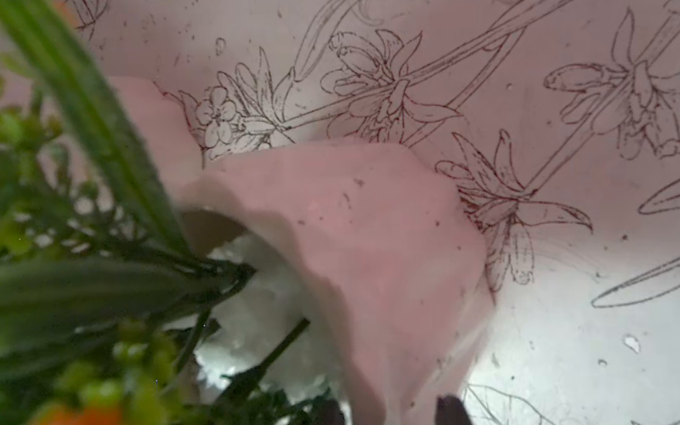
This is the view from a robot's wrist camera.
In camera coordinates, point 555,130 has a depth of 6 inches.
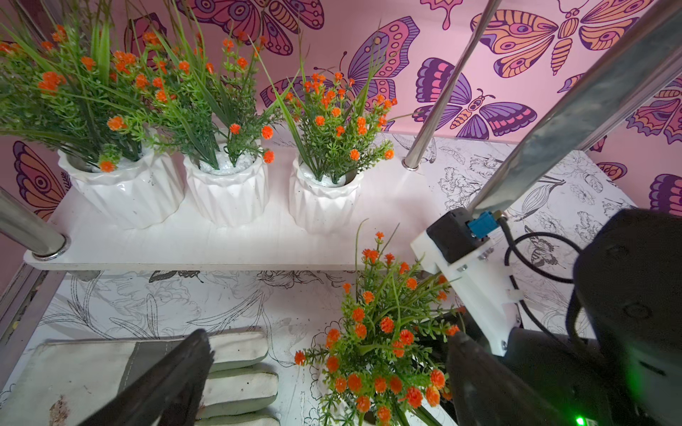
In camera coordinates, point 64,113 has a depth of 7 inches.
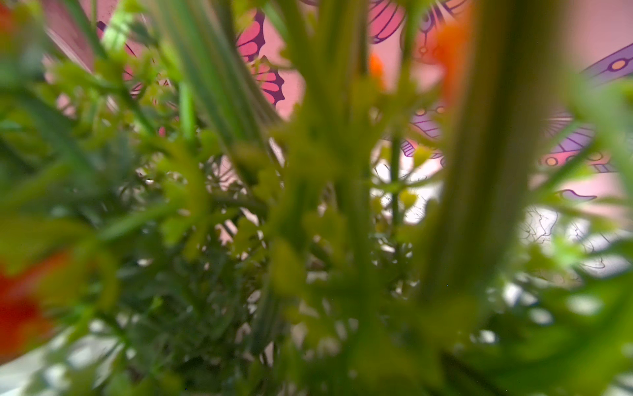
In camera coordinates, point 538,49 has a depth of 2 inches.
